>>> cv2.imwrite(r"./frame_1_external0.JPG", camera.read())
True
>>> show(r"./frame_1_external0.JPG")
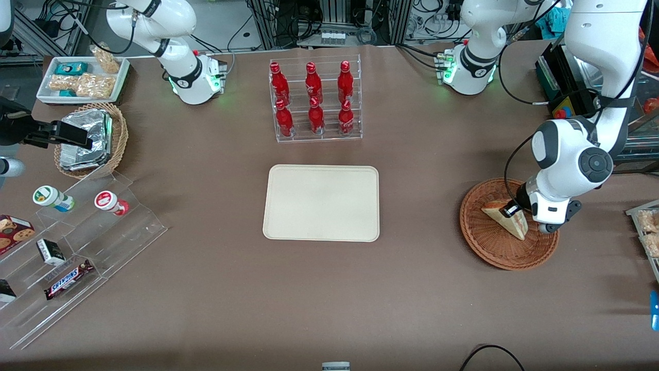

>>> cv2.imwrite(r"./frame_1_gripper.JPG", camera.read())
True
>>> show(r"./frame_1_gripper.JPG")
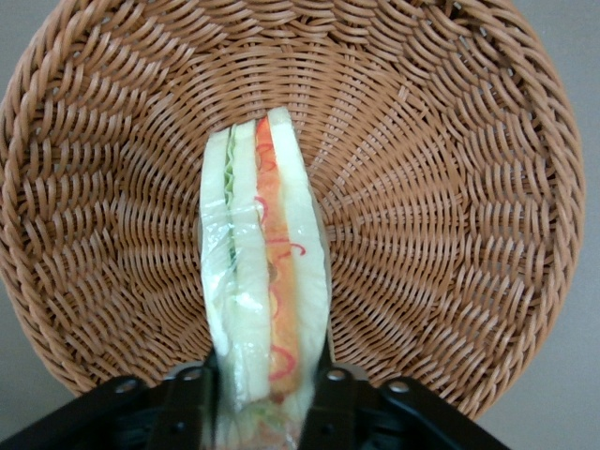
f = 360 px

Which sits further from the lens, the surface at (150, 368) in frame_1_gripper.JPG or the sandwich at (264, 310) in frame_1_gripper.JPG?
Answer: The surface at (150, 368) in frame_1_gripper.JPG, it's more distant.
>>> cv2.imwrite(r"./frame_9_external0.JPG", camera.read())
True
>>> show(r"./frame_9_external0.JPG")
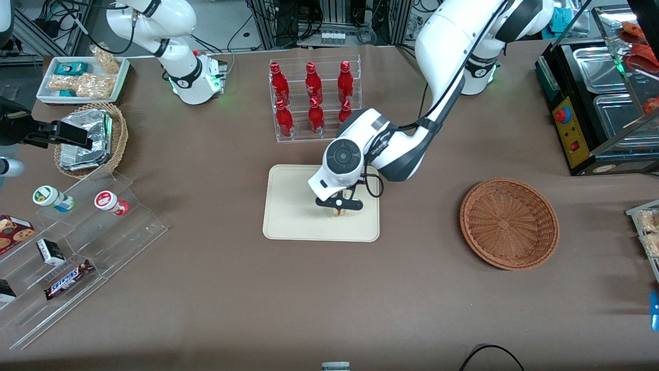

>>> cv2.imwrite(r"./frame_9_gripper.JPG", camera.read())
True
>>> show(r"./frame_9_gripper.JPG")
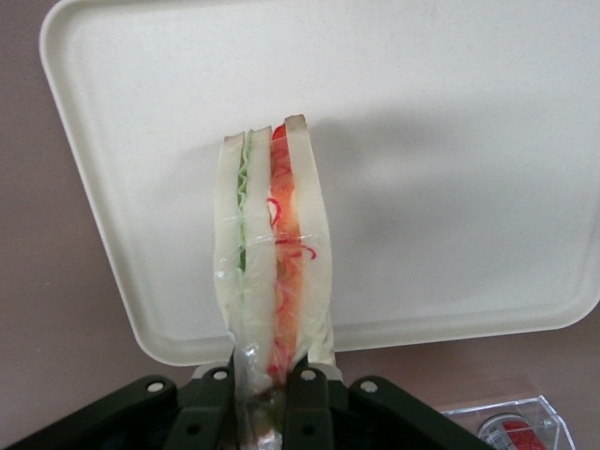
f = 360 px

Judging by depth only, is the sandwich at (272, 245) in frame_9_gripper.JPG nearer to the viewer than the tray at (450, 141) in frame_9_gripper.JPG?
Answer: yes
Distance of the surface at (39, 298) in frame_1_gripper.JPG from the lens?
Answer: I'd say 18.9 cm.
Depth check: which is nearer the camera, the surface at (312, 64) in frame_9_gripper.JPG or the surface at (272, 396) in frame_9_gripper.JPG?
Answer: Looks like the surface at (272, 396) in frame_9_gripper.JPG.
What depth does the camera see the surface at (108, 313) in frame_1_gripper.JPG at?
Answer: Maybe 22.0 cm.
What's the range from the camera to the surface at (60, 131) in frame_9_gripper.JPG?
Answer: Depth: 23.7 cm.
